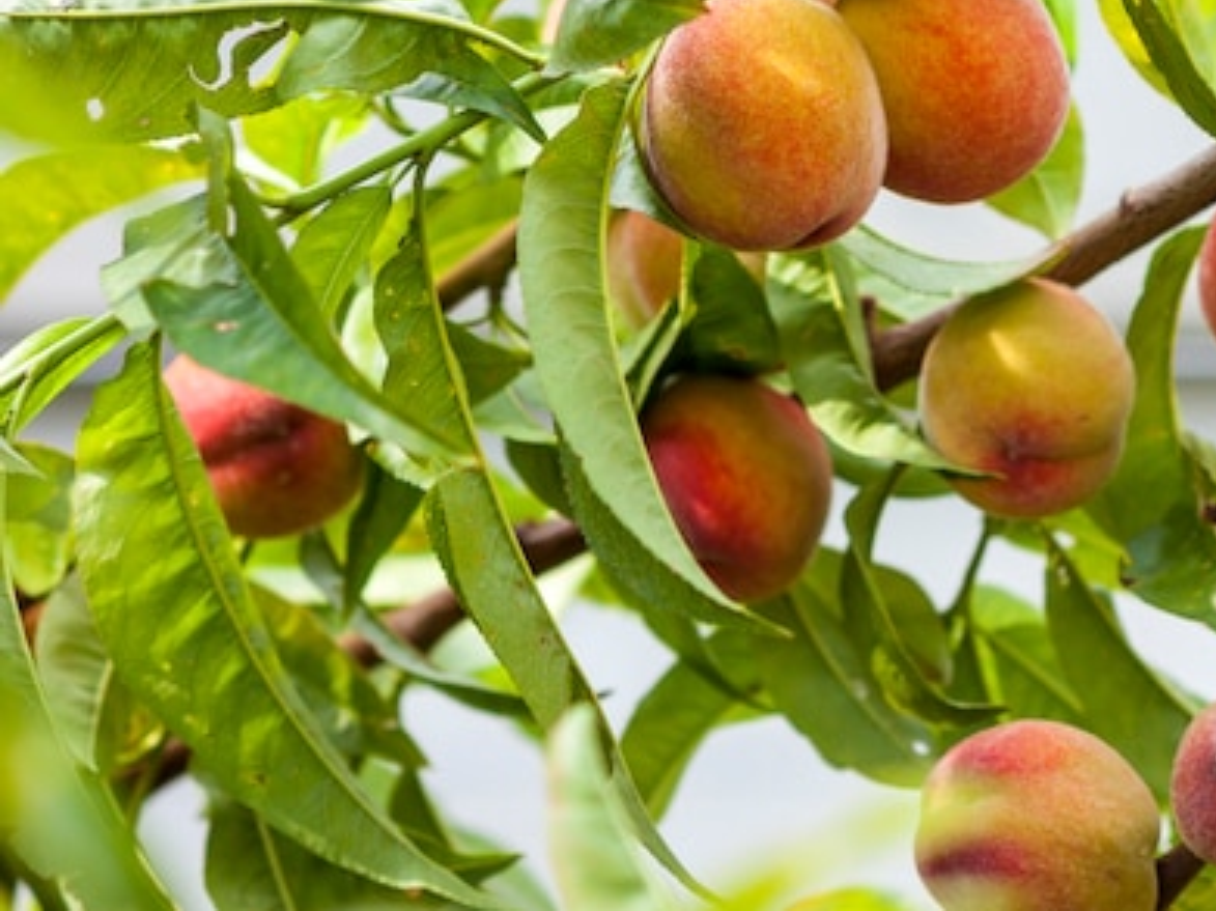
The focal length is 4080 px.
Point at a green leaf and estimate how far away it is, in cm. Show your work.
Location: (213, 638)
Edge pixels: (88, 415), (393, 887)
Size in pixels = sqrt((393 - 88)^2 + (887 - 415)^2) = 562 px
Actual size: about 13.5 cm
Depth = focal length * actual size / size in pixels = 4080 * 13.5 / 562 = 98.0 cm
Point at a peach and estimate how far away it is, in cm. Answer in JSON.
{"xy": [962, 73], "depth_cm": 98.9}
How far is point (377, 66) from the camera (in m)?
0.96
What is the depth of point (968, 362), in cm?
109.5
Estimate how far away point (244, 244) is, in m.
0.85
